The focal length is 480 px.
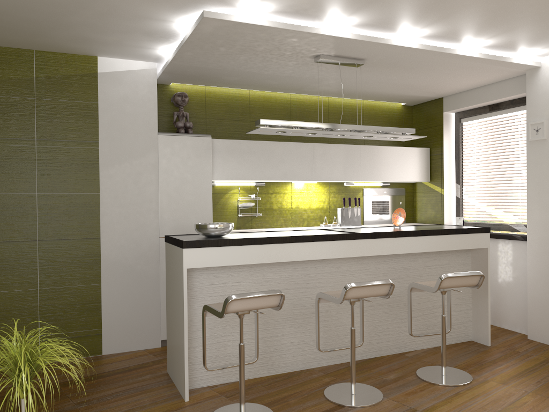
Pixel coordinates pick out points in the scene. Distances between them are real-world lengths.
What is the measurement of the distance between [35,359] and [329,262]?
100.0 inches

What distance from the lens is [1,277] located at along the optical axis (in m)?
4.06

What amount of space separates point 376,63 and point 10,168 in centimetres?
337

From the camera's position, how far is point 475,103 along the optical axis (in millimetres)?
5447

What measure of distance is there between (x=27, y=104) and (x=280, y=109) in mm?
2686

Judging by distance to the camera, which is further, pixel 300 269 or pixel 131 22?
pixel 300 269

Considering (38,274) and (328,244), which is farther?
(38,274)

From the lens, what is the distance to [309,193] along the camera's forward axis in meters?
5.79

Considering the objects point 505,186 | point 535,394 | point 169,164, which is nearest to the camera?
point 535,394

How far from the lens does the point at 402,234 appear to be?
13.5 ft

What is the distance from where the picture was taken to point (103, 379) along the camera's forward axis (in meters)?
3.79

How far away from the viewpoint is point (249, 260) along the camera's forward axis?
354cm

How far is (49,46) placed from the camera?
4.07 metres

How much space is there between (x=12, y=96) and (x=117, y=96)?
2.83 ft

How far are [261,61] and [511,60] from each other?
7.58ft

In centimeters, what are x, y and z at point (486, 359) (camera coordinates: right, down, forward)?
(186, 134, 417)

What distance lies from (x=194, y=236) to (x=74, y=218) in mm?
1283

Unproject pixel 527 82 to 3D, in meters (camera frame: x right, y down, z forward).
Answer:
(2.50, -1.22, 4.71)

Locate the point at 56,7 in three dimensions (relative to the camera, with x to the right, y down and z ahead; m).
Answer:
(-1.49, -1.36, 3.26)

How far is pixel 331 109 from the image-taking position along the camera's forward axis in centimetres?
591

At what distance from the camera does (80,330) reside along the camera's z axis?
432 cm

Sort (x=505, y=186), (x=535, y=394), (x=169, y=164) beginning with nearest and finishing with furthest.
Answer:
(x=535, y=394)
(x=169, y=164)
(x=505, y=186)

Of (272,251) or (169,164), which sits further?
(169,164)
